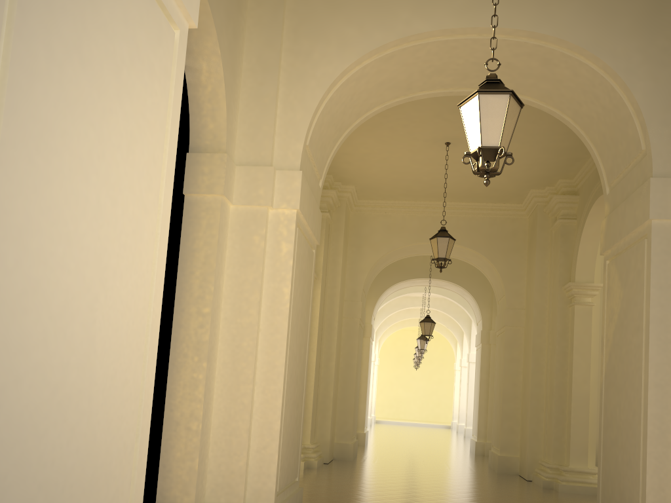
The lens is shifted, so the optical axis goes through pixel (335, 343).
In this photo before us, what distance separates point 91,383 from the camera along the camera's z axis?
2348 millimetres

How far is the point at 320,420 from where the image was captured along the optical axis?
13444 millimetres

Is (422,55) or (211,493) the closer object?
(211,493)

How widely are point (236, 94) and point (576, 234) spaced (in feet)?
28.8

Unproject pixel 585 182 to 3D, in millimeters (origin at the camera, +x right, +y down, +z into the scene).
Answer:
(5168, -3322, 11863)

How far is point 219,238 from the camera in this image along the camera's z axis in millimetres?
5877

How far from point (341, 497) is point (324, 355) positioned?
494cm

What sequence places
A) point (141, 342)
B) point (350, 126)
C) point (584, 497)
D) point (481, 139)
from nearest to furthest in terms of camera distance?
point (141, 342)
point (481, 139)
point (350, 126)
point (584, 497)

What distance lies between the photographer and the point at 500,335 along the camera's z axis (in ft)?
49.3

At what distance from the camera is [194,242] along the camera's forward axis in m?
5.85

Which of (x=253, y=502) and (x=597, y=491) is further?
(x=597, y=491)

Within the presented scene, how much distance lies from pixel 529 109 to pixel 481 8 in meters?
3.89

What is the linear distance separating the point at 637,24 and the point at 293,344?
489 centimetres

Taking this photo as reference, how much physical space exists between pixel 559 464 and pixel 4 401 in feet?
38.8

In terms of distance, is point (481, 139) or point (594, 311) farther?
point (594, 311)

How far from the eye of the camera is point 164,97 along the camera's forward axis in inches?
113

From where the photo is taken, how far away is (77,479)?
2.29 m

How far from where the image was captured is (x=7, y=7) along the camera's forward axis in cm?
180

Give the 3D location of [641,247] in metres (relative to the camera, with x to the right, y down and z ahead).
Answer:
(3.16, -0.98, 5.92)

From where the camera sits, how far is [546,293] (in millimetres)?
13084

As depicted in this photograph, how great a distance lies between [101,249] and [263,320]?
12.2 ft

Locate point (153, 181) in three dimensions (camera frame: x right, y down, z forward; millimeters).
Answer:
(-887, -787, 2798)

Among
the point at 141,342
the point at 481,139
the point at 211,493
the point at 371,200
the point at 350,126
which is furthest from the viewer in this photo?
the point at 371,200
